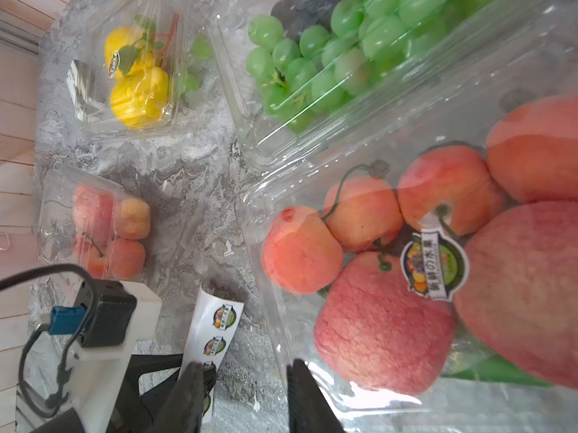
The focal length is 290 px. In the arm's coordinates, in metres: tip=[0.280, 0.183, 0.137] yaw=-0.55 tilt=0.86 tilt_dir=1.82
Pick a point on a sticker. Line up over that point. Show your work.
Sticker: at (434, 258)
Where the gripper would land: (334, 331)
Gap right in the picture ~ 0.046 m
Gap up in the picture ~ 0.035 m
Picture right, in the arm's axes = (cos(yaw), sin(yaw)) = (cos(-0.55), sin(-0.55)) = (0.853, -0.523)
Picture up, in the arm's axes = (-sin(yaw), cos(yaw)) = (0.523, 0.853)
Move = gap right * picture right + gap up * picture up = 0.046 * (0.853, -0.523) + 0.035 * (0.523, 0.853) = (0.058, 0.006) m
Goal = tip + move = (0.280, 0.183) + (0.058, 0.006) = (0.338, 0.189) m
Length of the move = sqrt(0.058**2 + 0.006**2) = 0.058 m
Lined up before the move (within 0.02 m)? 0.058 >= 0.02, so no
